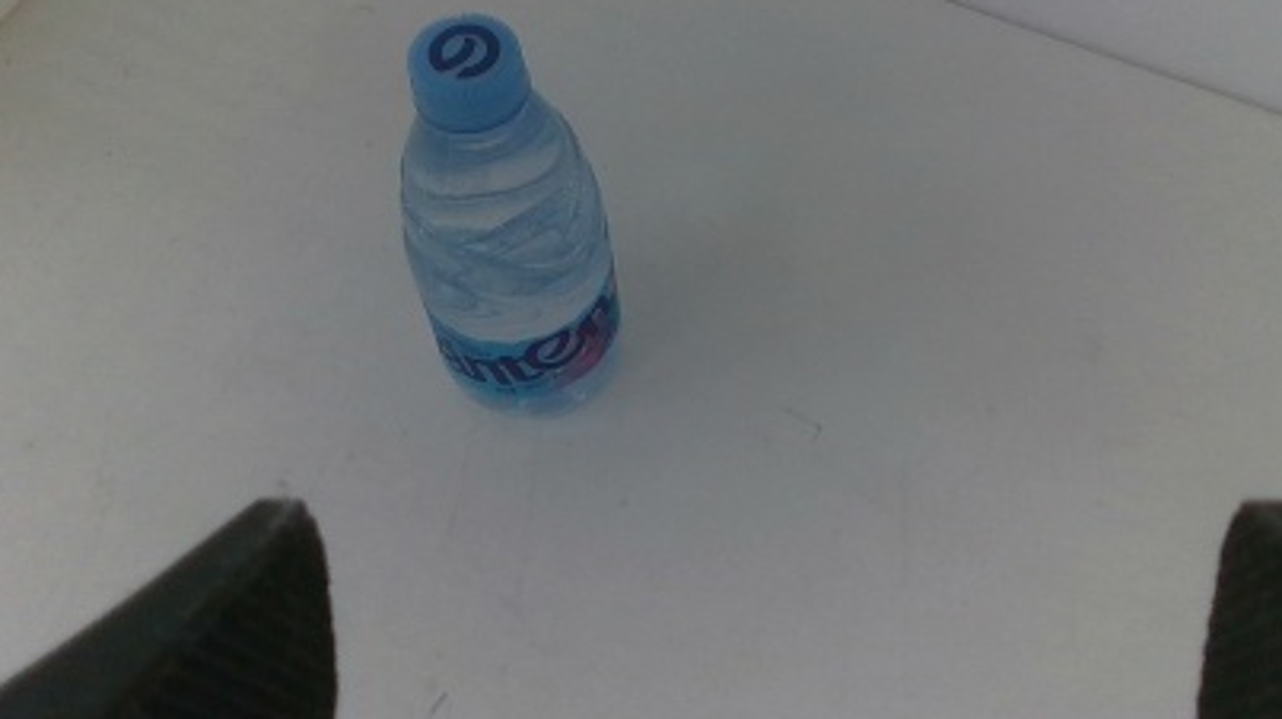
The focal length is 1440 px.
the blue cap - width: 3.1 cm.
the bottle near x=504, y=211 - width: 6.1 cm.
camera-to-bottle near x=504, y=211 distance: 42.5 cm.
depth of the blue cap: 39.2 cm.
